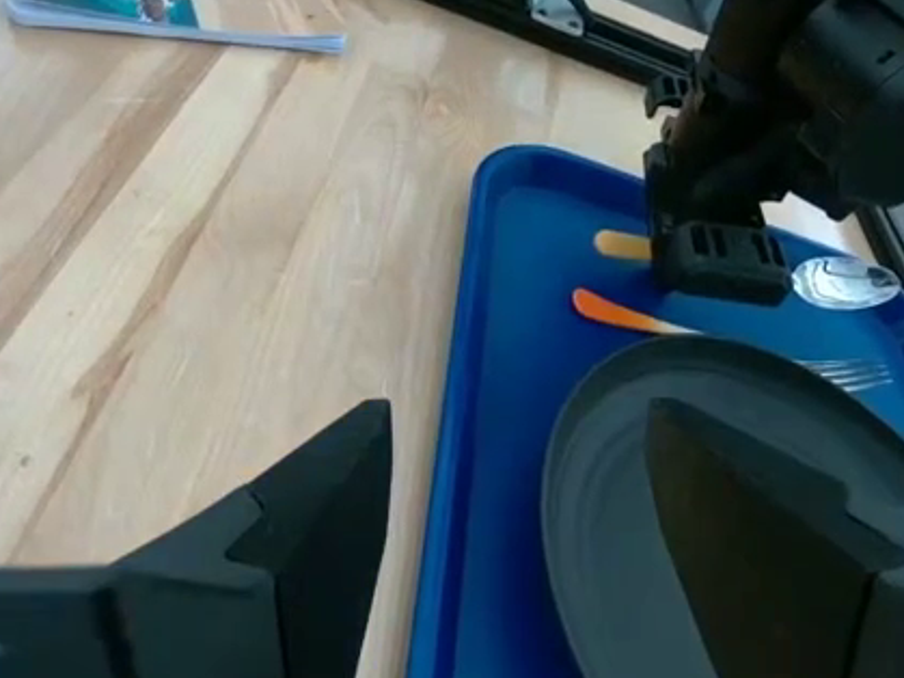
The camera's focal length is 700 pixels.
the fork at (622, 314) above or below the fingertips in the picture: above
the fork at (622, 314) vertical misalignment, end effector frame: down by 9 cm
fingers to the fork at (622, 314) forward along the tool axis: 29 cm
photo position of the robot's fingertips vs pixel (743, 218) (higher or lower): lower
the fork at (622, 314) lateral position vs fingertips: right by 9 cm
